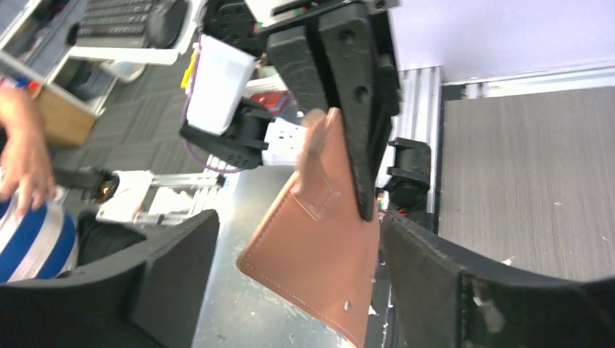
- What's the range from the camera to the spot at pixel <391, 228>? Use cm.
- 13.2 centimetres
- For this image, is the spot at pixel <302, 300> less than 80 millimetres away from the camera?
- nope
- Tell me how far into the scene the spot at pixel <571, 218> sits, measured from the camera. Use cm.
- 46.5 centimetres
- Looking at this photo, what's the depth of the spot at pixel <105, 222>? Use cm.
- 91.7 centimetres
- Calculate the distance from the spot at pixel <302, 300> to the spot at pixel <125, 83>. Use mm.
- 3797 millimetres
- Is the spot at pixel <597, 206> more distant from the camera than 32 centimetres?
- yep
